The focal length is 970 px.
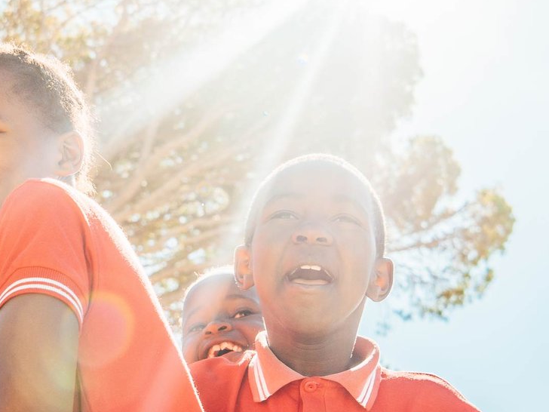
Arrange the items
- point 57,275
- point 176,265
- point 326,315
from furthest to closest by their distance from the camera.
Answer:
point 176,265, point 326,315, point 57,275

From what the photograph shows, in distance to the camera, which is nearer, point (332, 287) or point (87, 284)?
point (87, 284)

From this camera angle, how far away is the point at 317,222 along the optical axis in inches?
86.3

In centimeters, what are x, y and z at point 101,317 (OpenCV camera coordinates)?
(-29, 18, 159)

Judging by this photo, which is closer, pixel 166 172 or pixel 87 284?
pixel 87 284

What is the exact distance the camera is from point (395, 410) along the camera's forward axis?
2.09 metres

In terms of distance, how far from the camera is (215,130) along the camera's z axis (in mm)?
12526

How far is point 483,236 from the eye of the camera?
1336 cm

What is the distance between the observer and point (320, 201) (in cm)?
223

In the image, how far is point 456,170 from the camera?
45.0 feet

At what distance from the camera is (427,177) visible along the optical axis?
44.7 ft

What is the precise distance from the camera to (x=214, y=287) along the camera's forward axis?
129 inches

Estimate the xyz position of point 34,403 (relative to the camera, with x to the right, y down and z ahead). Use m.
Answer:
(-0.35, 0.28, 1.39)

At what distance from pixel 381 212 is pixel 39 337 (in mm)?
1084

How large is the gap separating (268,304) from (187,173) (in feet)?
31.9

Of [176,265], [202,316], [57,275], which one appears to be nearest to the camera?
[57,275]

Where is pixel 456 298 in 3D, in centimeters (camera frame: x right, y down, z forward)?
(241, 122, 1318)

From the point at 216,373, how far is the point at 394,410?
415mm

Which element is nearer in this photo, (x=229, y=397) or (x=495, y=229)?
(x=229, y=397)

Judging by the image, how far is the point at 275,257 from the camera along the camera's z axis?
2.20 meters

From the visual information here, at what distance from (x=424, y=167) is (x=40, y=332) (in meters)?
12.5

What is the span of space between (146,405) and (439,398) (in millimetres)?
770

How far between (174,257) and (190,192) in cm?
90
